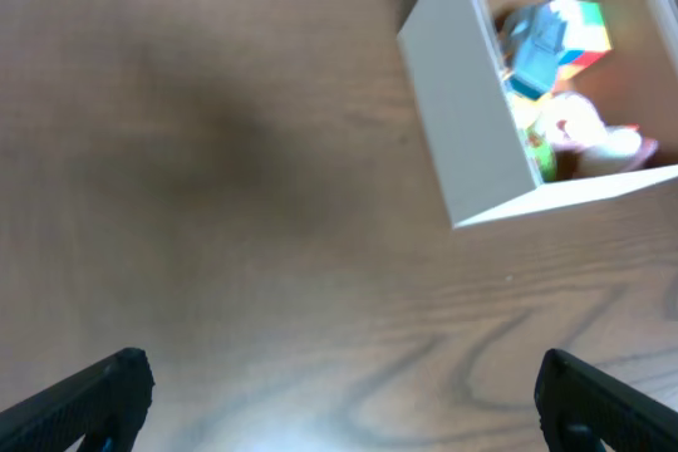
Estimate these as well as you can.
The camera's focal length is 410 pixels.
**Question:** In order to align with the multicoloured puzzle cube seen at 586,43, should the arm translate left or right?
**Answer:** right

**Question:** From the camera, how far is the multicoloured puzzle cube seen at 586,43, in centimetres? Roughly is fine.
**Answer:** 36

**Question:** In this camera frame, is the multicoloured puzzle cube seen at 586,43 above or below where the gripper is pointing, i.e. should it move up or down?
**Answer:** up

